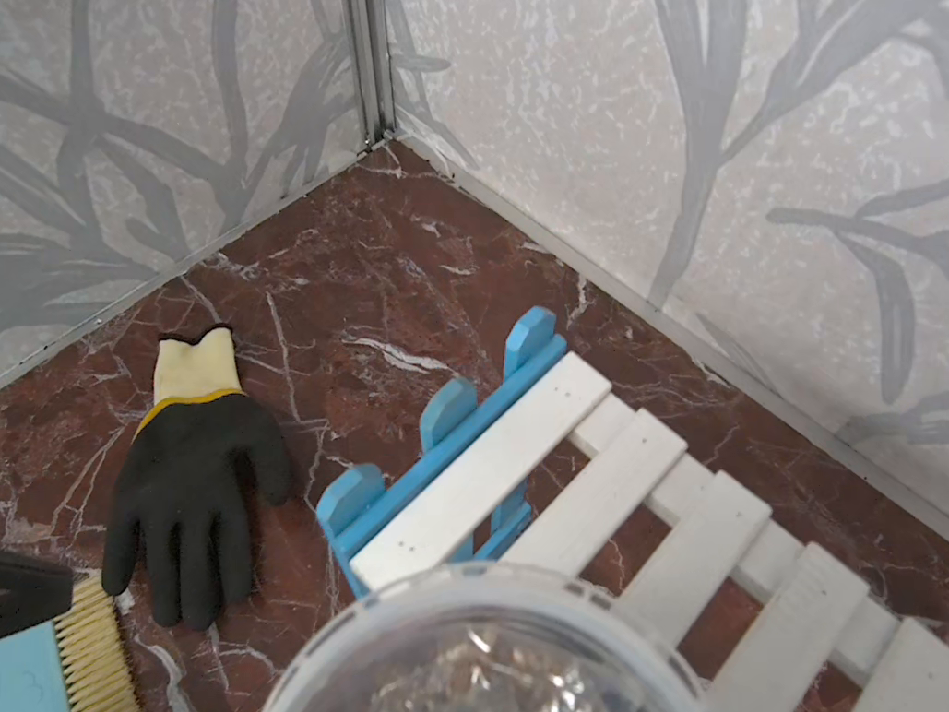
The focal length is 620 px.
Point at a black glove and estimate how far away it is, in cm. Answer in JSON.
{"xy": [179, 516], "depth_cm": 45.2}
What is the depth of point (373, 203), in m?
0.650
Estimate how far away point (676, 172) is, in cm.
51.5
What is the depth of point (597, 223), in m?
0.609
